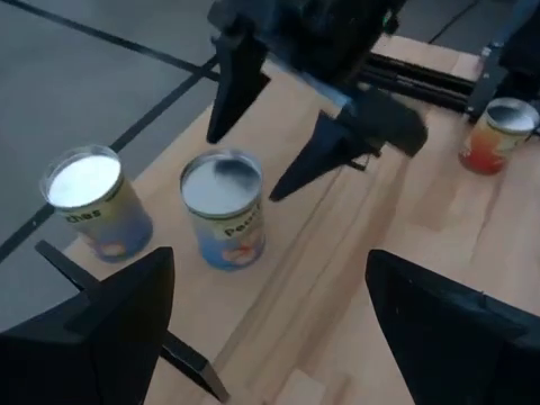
width of the orange can: 62 mm
